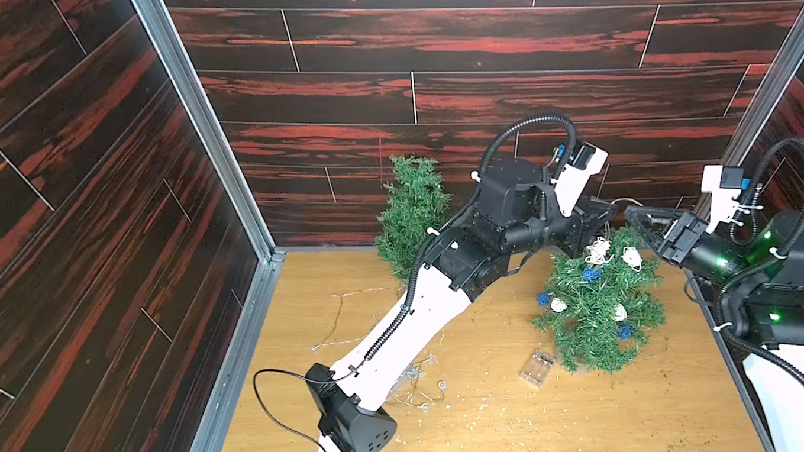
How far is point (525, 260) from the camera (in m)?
0.62
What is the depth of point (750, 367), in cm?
50.4
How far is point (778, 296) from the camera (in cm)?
51.8
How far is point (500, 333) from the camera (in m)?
1.05
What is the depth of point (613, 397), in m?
0.95
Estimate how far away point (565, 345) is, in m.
0.86
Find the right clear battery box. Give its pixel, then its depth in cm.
(538, 364), 98.4 cm
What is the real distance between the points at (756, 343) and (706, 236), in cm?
15.5
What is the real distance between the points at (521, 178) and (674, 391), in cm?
70.9
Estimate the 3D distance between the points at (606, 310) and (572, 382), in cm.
25.2
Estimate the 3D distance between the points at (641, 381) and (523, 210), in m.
0.64
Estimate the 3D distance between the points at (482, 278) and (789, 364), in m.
0.34
